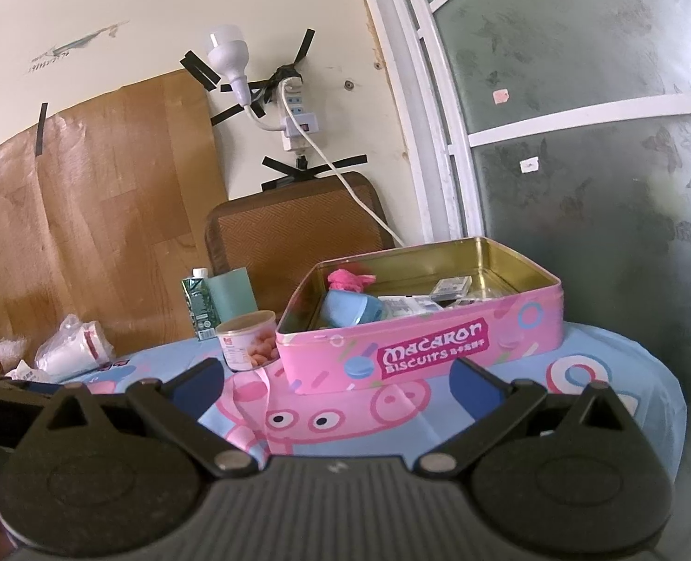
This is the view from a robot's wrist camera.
<question>Give me the depth of the small tin can @ (246,338).</question>
<answer>418 mm</answer>
<question>What is the depth value of the blue pouch @ (349,308)?</question>
<answer>414 mm</answer>
<question>What's the distance from my viewpoint to the pink Macaron biscuit tin @ (437,352)?</question>
<answer>320 mm</answer>
<question>What depth does the camera see the point at (148,357) at?</question>
<answer>535 mm</answer>
<question>Ranking the point at (336,419) and the point at (469,55) by distance from the camera, which comes out farther?</question>
<answer>the point at (469,55)</answer>
